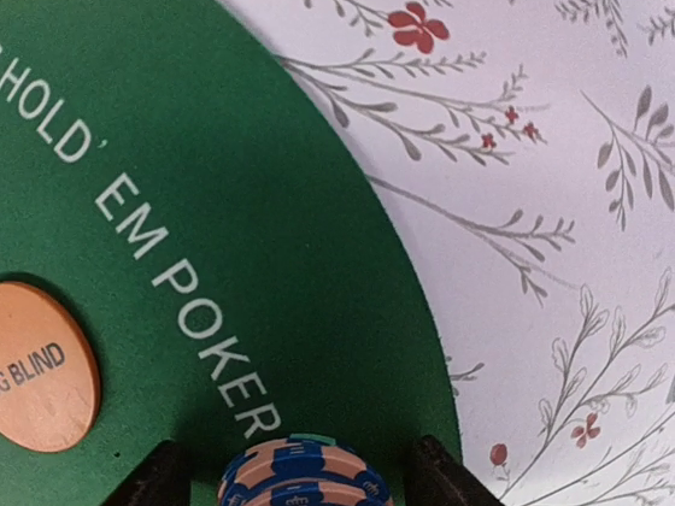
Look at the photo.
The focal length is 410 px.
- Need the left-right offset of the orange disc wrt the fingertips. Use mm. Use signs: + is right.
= -69
